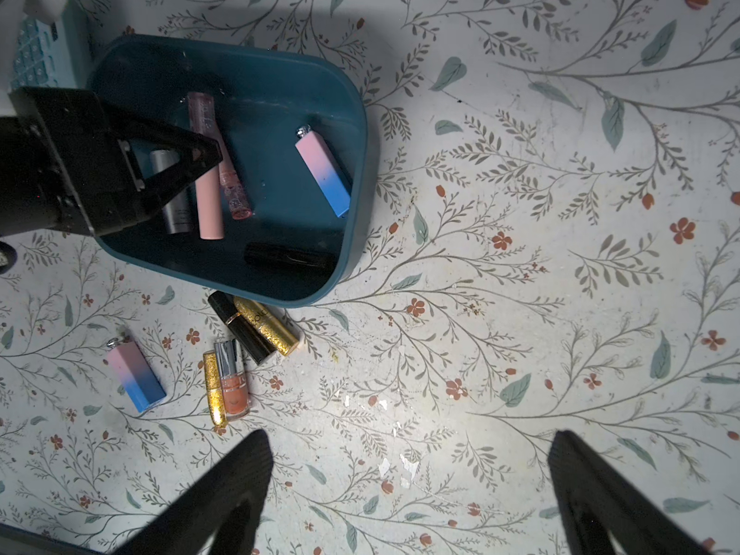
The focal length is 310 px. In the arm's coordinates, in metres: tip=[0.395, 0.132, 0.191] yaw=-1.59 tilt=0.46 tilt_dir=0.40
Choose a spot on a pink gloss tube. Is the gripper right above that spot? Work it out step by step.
Pink gloss tube: pixel (202, 118)
Where the gripper would land: (458, 325)
Error right in the image: about -0.226 m
Error up in the image: about 0.168 m
Image right, in the arm's axes = (cos(yaw), sin(yaw)) = (cos(-1.59), sin(-1.59)) = (-0.019, -1.000)
Image up, in the arm's axes = (-sin(yaw), cos(yaw)) = (1.000, -0.019)
Move = error right * image right + error up * image up = -0.226 * (-0.019, -1.000) + 0.168 * (1.000, -0.019) = (0.172, 0.223) m
Target = tip + move = (0.395, 0.132) + (0.172, 0.223) = (0.567, 0.355) m
Distance to move = sqrt(0.172^2 + 0.223^2) = 0.282 m
Lined up (within 0.02 m)? 0.282 >= 0.02, so no
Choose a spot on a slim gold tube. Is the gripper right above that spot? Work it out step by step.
Slim gold tube: pixel (211, 368)
Where the gripper would land: (458, 325)
Error right in the image: about -0.241 m
Error up in the image: about -0.051 m
Image right, in the arm's axes = (cos(yaw), sin(yaw)) = (cos(-1.59), sin(-1.59)) = (-0.019, -1.000)
Image up, in the arm's axes = (-sin(yaw), cos(yaw)) = (1.000, -0.019)
Move = error right * image right + error up * image up = -0.241 * (-0.019, -1.000) + (-0.051) * (1.000, -0.019) = (-0.046, 0.242) m
Target = tip + move = (0.395, 0.132) + (-0.046, 0.242) = (0.349, 0.374) m
Distance to move = sqrt((-0.046)^2 + 0.242^2) = 0.246 m
Lined up (within 0.02 m)? 0.246 >= 0.02, so no
